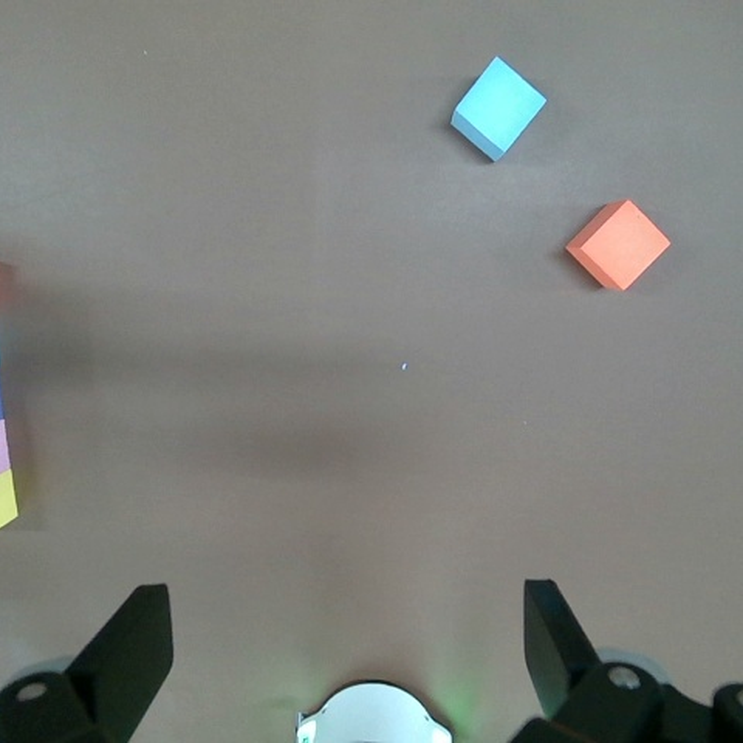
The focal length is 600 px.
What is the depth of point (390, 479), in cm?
67.6
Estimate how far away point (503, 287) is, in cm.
63.0
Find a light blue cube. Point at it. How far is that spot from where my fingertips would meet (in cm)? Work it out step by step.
Where the fingertips would meet: pixel (347, 592), depth: about 16.4 cm
Light blue cube: pixel (502, 104), depth: about 54.0 cm
Forward = object depth - fingertip depth = 54.0 - 16.4 = 37.6 cm
Right of the fingertips: about 11.5 cm
Down from the fingertips: about -30.4 cm
Total distance = sqrt(forward^2 + right^2 + down^2) = sqrt(37.6^2 + 11.5^2 + (-30.4)^2) = 49.7 cm
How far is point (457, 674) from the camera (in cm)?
72.0
